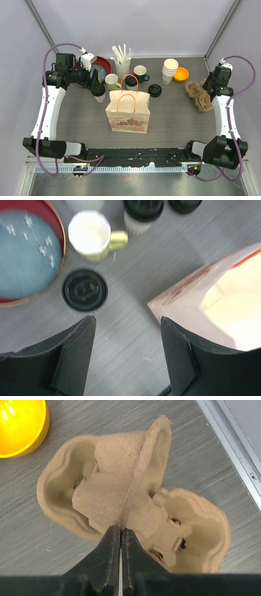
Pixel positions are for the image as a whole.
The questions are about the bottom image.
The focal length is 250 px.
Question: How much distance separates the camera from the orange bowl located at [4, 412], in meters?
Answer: ~0.348 m.

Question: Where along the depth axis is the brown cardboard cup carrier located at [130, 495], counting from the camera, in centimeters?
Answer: ~15.4 cm.

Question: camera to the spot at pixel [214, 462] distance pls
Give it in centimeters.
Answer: ~34.7 cm.

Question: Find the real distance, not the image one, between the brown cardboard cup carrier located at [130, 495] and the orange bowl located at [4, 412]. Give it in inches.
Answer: ~11.3 in.

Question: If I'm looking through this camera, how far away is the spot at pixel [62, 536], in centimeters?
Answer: ~35.4 cm.

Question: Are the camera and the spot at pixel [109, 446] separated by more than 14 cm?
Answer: Yes.

